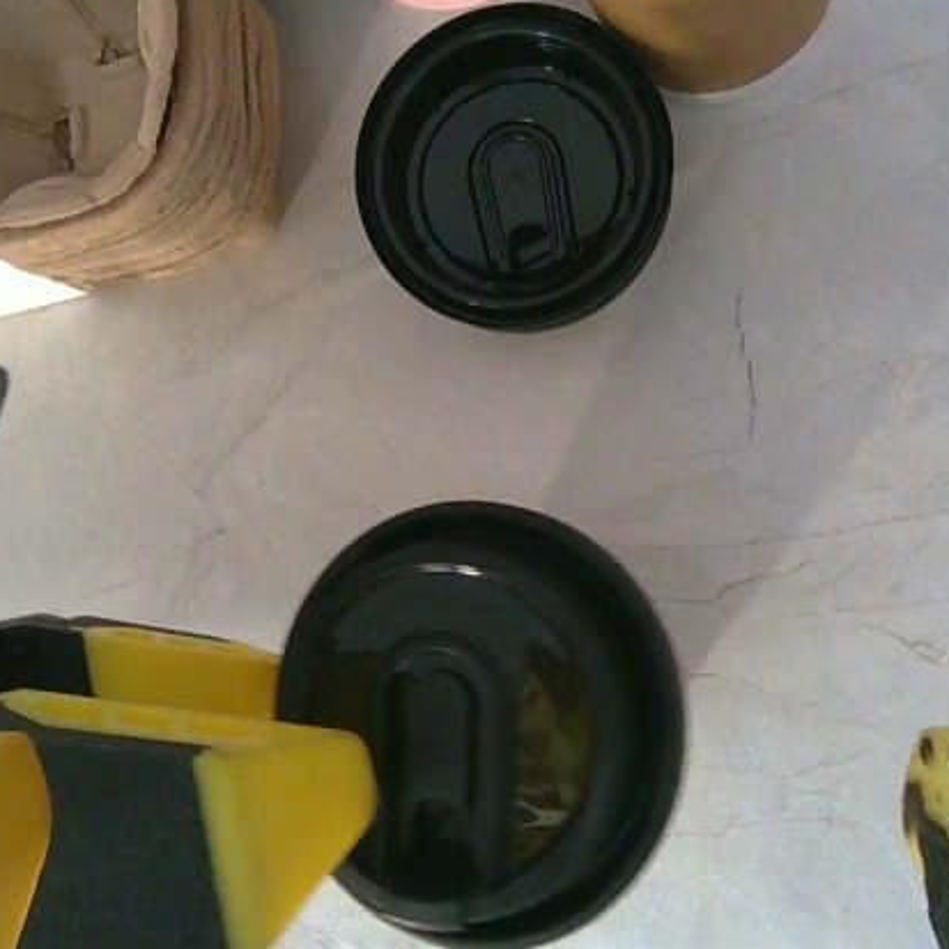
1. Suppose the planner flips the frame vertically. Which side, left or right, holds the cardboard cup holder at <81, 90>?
left
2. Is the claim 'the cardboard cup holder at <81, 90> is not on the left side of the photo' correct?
no
